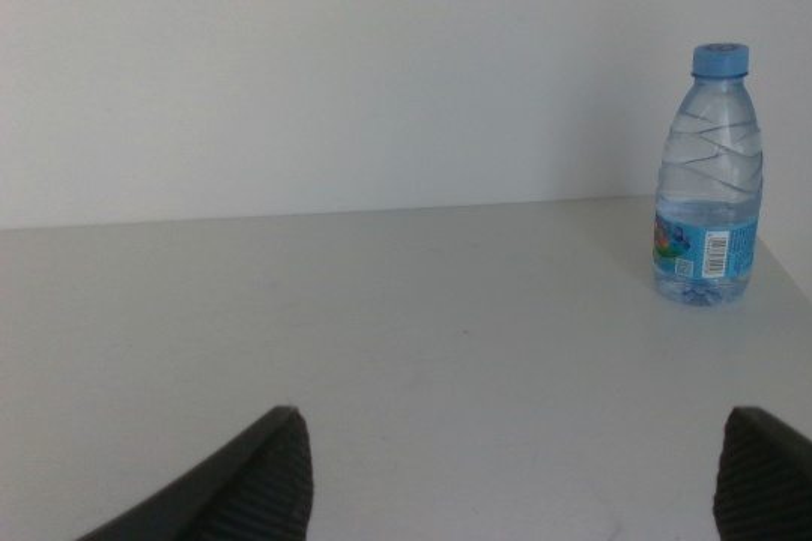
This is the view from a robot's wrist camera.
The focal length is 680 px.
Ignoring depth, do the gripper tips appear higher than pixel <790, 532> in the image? Yes.
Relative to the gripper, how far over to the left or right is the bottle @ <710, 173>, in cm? 13.3cm right.
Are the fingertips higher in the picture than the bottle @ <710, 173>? No.
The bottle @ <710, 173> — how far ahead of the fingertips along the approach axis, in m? 0.315m.
